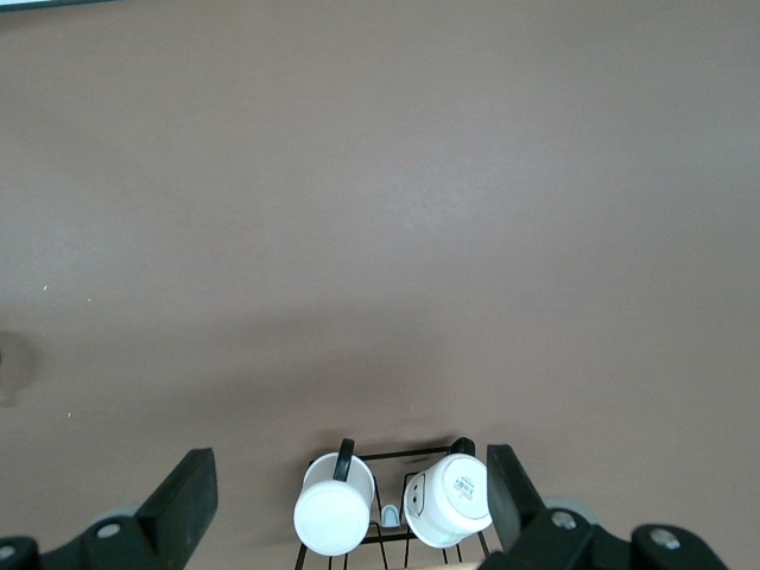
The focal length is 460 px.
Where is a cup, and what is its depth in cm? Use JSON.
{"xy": [330, 515], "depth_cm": 52.1}
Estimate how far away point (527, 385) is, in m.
0.650
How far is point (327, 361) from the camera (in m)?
0.648
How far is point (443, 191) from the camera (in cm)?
62.0
